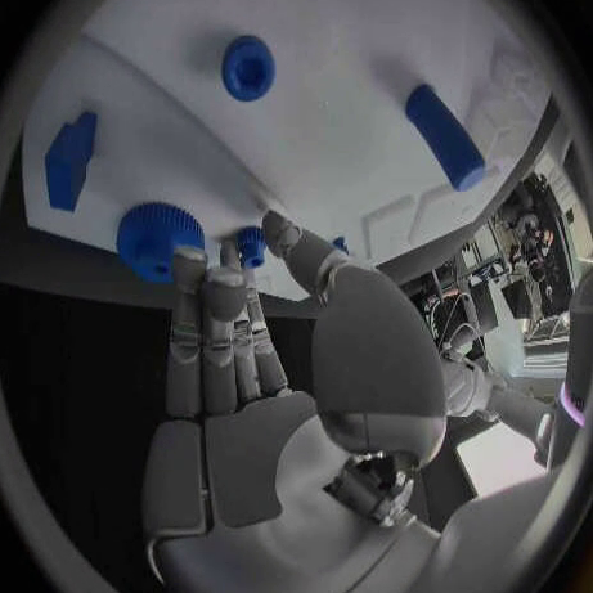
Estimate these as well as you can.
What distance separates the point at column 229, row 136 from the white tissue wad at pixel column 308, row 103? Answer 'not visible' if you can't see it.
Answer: not visible
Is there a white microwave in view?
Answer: No
Along the viewing direction, how far away is the point at column 341, row 219?
Answer: 0.145 metres
Does the photo show a small blue knob?
Answer: Yes
